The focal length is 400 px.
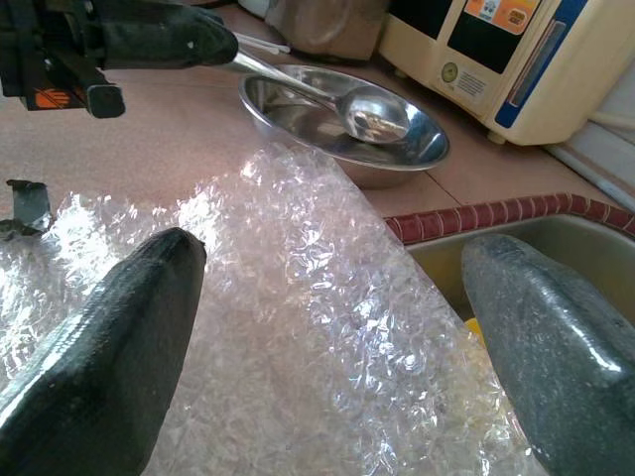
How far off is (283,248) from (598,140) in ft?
1.495

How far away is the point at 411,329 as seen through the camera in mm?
128

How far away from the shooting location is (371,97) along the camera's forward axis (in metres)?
0.344

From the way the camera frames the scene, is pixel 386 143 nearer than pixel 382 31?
Yes

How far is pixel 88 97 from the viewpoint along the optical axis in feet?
0.509

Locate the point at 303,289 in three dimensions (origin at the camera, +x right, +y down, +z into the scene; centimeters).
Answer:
(-0.4, 2.0, 14.1)

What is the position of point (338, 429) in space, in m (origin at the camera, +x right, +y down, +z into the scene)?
(0.007, 0.055, 0.109)

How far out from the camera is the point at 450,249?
295 millimetres

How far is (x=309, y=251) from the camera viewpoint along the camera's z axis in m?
0.152

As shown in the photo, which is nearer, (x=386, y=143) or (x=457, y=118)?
(x=386, y=143)

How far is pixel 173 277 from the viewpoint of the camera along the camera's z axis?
0.260 feet

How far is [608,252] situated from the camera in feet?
1.171

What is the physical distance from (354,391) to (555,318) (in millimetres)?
67

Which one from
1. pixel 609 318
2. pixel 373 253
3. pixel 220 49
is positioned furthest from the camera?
pixel 220 49

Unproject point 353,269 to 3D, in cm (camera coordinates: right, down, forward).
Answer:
(1.4, 1.4, 14.6)

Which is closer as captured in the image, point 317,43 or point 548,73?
point 548,73

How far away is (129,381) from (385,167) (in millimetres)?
213

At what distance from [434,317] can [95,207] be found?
14.4 cm

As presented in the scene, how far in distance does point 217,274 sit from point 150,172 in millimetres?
118

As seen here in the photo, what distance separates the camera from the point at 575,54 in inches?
12.46

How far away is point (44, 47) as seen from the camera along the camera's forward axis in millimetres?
163

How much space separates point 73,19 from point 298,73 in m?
0.199

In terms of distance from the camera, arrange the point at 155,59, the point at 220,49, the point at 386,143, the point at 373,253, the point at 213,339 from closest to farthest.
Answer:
the point at 213,339
the point at 373,253
the point at 155,59
the point at 220,49
the point at 386,143
